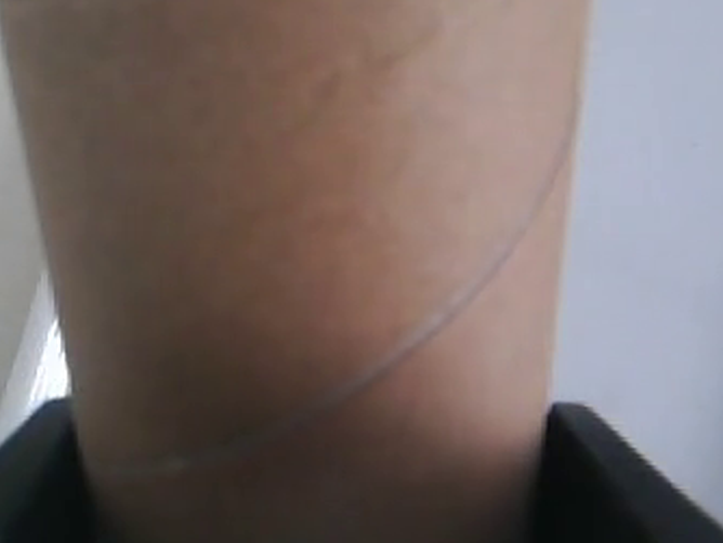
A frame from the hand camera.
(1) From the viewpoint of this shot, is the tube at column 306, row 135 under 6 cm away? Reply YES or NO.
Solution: NO
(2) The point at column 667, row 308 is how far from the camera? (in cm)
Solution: 26.0
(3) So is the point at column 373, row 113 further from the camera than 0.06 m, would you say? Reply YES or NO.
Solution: YES
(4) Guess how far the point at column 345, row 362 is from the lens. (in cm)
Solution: 8.9
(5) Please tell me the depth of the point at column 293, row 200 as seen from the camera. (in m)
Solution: 0.081
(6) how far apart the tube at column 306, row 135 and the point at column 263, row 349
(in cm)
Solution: 1.9
